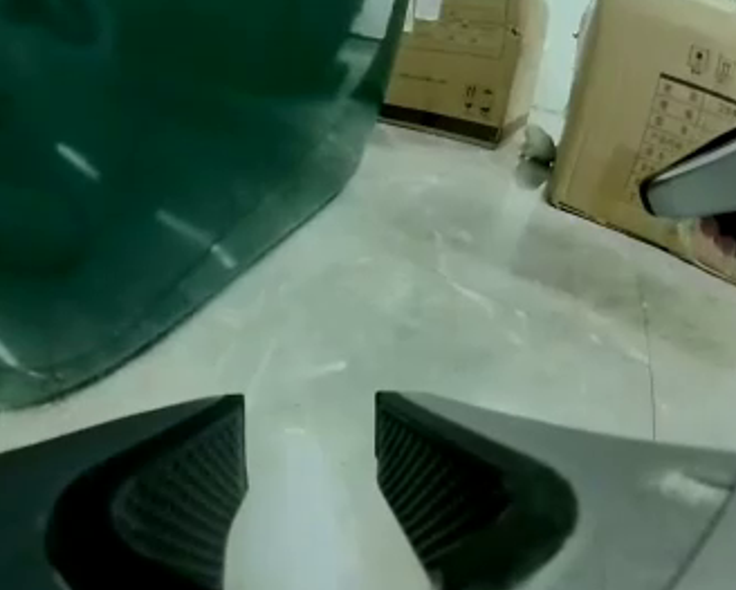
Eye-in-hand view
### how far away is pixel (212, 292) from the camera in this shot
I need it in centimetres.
The camera is 31.5cm from pixel (212, 292).

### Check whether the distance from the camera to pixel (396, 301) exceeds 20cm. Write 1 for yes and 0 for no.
1

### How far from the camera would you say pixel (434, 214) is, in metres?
The camera is 0.560m from pixel (434, 214).

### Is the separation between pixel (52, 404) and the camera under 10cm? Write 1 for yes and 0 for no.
0

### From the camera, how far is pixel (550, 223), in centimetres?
I'd say 60.1cm.

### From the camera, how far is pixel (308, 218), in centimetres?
It's about 48.5cm away.

